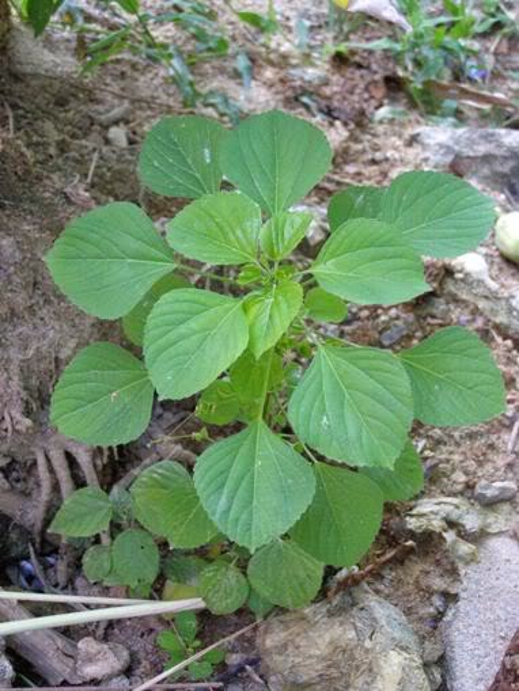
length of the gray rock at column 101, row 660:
0.040 m
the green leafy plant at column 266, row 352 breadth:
0.344 m
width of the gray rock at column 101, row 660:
0.028 m
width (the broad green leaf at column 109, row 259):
0.071 m
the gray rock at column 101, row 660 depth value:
0.941 m
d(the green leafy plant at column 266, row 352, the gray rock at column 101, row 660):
0.279 m
